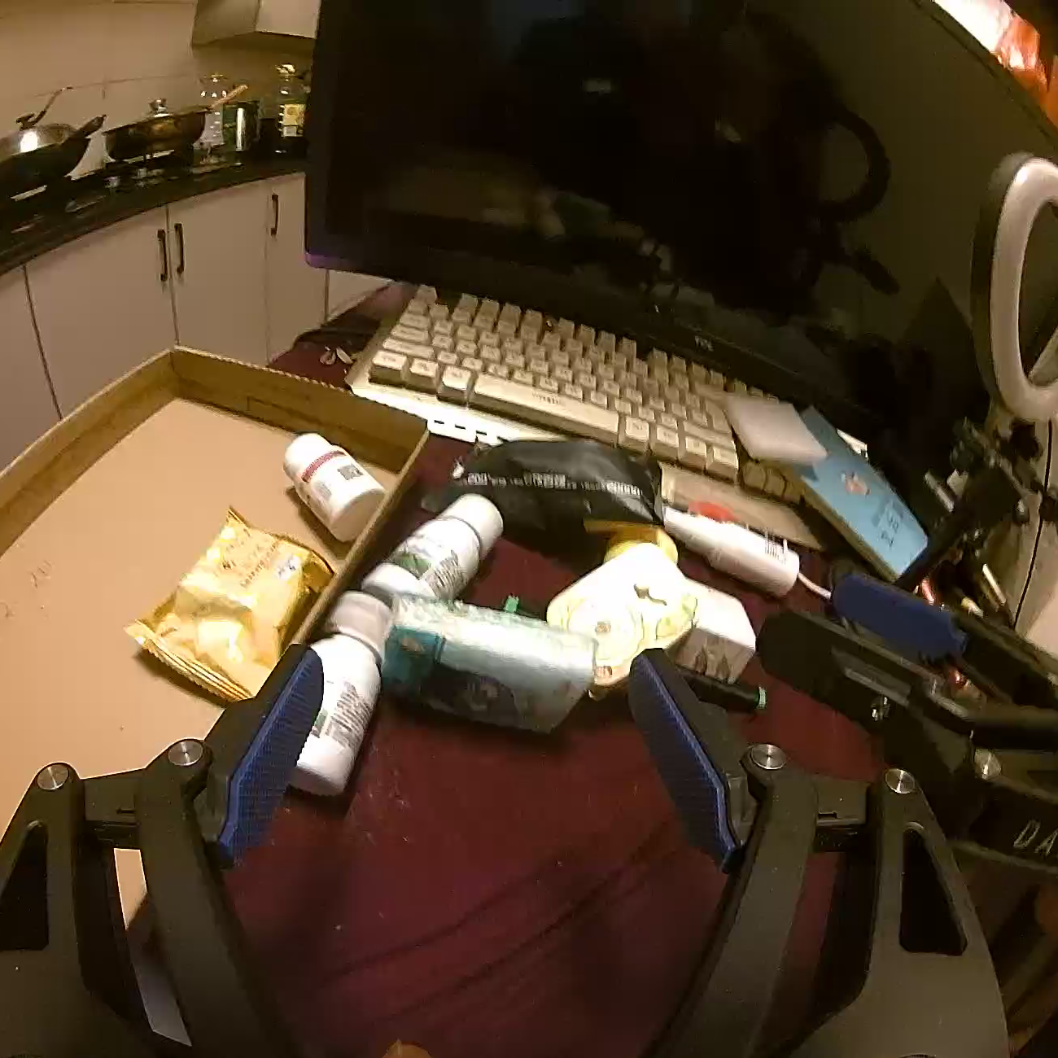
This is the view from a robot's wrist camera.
Would the box at (717,648) appear on the left or right if this photo were shown mirrored?
left
Suppose the planner mirrors the frame horizontally. Which side, right or left, holds the small bottle at (338,490)?
right
